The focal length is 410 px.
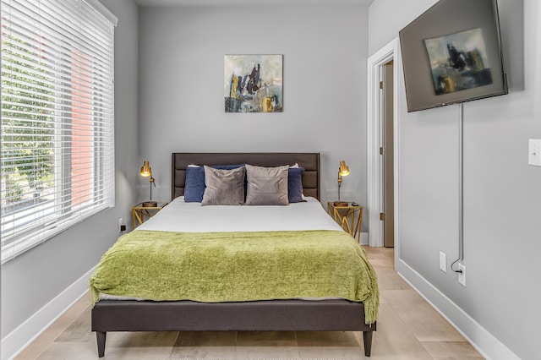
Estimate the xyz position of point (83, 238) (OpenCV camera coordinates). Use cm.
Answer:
(-152, 48, 335)

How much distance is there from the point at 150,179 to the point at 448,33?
3.42 meters

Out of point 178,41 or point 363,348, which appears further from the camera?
point 178,41

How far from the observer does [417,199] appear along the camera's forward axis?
11.2 feet

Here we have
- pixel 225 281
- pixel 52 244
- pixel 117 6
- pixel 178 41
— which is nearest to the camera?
pixel 225 281

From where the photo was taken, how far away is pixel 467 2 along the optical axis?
2242mm

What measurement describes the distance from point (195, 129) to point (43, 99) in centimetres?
217

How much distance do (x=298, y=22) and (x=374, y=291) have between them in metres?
3.47

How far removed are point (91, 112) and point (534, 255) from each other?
11.0 feet

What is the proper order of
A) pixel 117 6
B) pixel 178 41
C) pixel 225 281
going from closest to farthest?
1. pixel 225 281
2. pixel 117 6
3. pixel 178 41

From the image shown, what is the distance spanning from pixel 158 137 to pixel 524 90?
377 cm

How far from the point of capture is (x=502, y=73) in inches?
81.7

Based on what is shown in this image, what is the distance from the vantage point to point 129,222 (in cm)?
451

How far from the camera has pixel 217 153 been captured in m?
4.75

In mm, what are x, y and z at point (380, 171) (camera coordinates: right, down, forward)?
(1252, -91, 4680)

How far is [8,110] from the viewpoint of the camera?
7.64ft

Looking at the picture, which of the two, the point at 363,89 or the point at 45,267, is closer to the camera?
the point at 45,267

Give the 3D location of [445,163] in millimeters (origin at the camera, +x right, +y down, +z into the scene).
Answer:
(1225, -116, 2895)

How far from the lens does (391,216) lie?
188 inches

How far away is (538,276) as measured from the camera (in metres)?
1.96

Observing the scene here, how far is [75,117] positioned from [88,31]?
74 cm

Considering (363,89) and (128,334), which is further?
(363,89)

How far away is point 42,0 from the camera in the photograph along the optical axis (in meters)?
2.67
